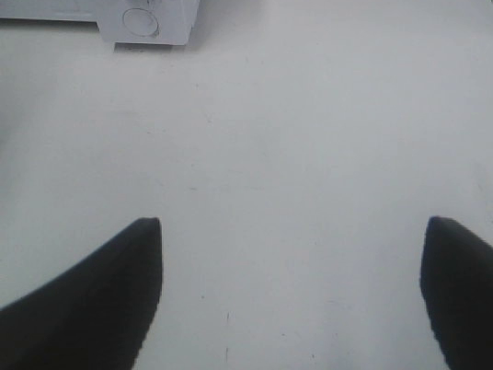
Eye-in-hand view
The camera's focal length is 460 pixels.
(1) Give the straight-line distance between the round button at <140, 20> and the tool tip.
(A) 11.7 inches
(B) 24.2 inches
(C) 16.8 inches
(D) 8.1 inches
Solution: (C) 16.8 inches
